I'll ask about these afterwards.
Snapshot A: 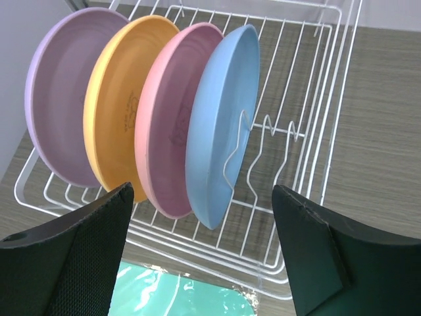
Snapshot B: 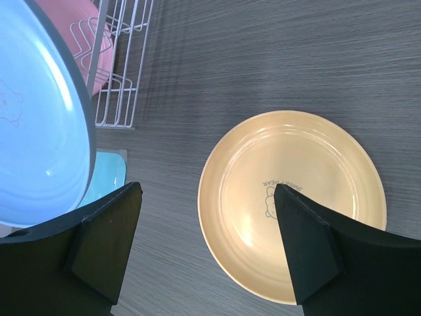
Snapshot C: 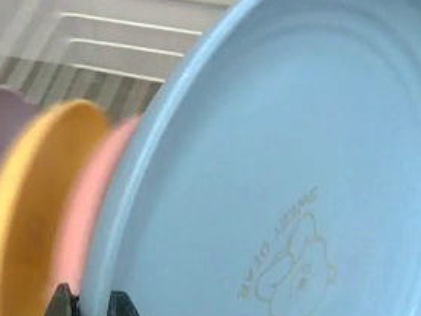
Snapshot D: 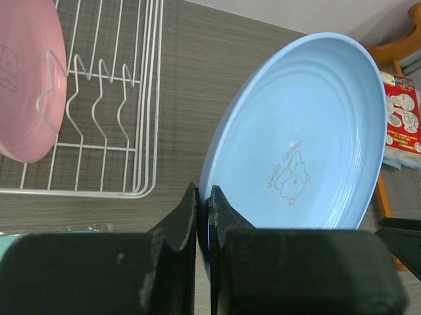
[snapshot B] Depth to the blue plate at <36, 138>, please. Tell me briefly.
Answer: The camera is 19.1 centimeters from the blue plate at <36, 138>.
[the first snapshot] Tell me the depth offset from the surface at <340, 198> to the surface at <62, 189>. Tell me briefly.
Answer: Roughly 5.9 centimeters.
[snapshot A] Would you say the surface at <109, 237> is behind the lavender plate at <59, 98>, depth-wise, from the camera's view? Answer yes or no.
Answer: no
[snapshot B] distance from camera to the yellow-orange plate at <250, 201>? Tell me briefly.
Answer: That's 30.6 centimeters.
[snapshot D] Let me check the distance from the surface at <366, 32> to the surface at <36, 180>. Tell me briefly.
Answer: Around 71.8 centimeters.
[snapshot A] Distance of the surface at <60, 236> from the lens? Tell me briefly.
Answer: Around 7.6 centimeters.
